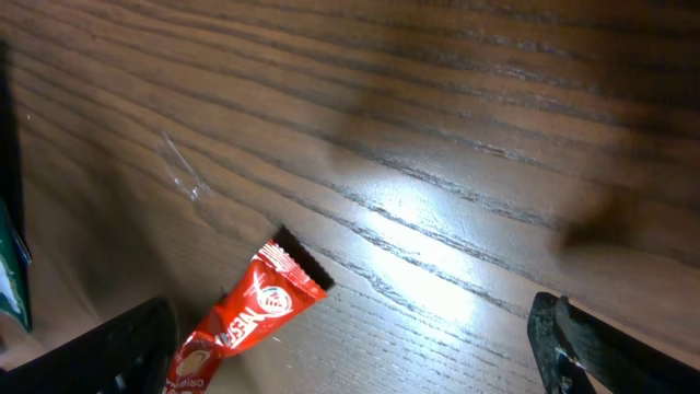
### gap between jaw tips and the red wrapper at column 276, row 291? I need it in centimetres. Digits only.
6.6

